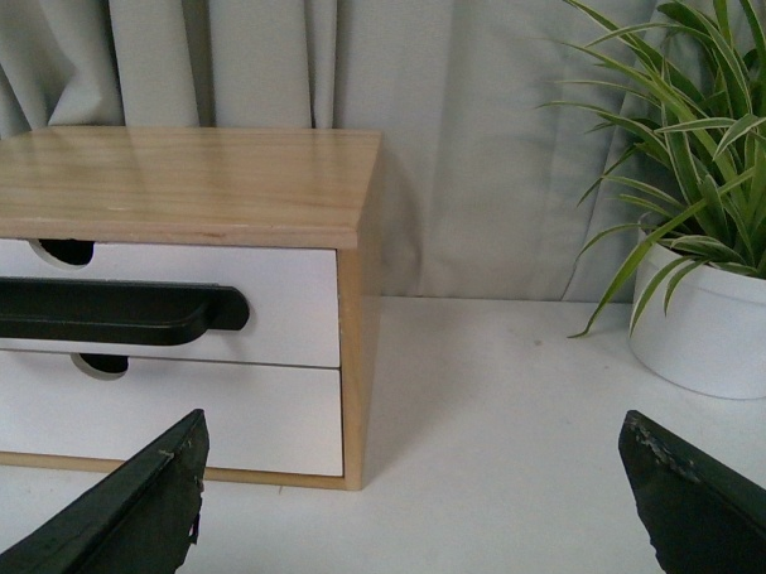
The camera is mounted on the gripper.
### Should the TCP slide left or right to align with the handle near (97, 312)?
left

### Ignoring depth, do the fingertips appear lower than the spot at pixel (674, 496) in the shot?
no

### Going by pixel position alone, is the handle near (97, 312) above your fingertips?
yes

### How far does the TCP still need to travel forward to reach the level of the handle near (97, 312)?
approx. 16.0 cm

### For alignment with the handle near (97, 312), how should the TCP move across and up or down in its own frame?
left: 15.4 cm; down: 6.9 cm

